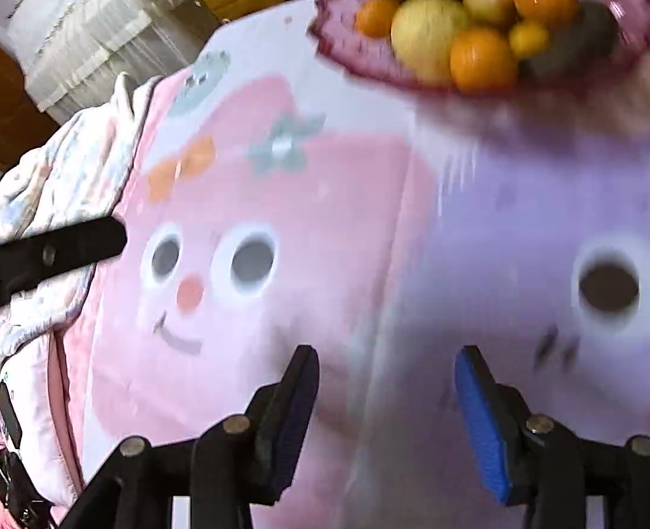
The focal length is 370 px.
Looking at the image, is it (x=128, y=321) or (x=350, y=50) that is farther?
(x=128, y=321)

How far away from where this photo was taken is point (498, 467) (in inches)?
2.53

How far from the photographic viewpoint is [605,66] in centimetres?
12.9

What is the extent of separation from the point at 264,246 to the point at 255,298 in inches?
1.59

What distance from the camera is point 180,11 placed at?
1.129 metres

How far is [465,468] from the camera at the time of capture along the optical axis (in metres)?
0.167

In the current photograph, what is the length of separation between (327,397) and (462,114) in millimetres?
216

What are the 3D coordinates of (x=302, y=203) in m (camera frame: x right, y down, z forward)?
(-0.018, -0.045, 0.271)

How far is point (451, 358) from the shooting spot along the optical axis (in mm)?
190

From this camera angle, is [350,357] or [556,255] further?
[350,357]

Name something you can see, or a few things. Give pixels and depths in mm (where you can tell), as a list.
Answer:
- purple scalloped glass bowl (633, 8)
- large yellow fruit (428, 27): 185 mm
- cartoon cloth (505, 219): 199 mm

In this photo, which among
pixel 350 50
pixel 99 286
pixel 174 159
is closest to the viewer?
pixel 350 50

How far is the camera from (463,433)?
174 millimetres

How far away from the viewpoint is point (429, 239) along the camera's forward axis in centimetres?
21.8

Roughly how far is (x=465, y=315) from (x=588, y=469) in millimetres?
141

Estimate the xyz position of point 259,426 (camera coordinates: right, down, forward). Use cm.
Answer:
(-1.7, 3.9, 8.2)

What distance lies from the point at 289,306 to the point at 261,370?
0.049m

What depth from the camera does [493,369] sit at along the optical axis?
17.8 cm
